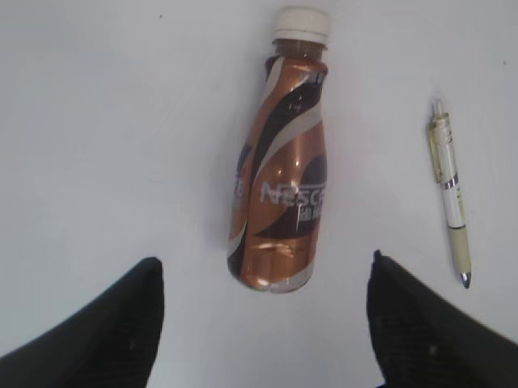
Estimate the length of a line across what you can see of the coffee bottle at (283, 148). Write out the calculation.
True span ≈ 4.9 cm
Opposite edges: (244, 144), (325, 154)
Span in the image = √((325 − 244)² + (154 − 144)²) = 82 px
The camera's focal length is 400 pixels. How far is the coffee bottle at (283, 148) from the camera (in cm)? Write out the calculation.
Depth = focal length × true span / span in the image = 400 × 4.9 / 82 = 23.9 cm
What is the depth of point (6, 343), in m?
0.29
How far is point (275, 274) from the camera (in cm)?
23.6
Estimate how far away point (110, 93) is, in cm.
25.6
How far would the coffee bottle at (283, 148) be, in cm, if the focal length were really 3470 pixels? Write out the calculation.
Depth = focal length × true span / span in the image = 3470 × 4.9 / 82 = 207.4 cm
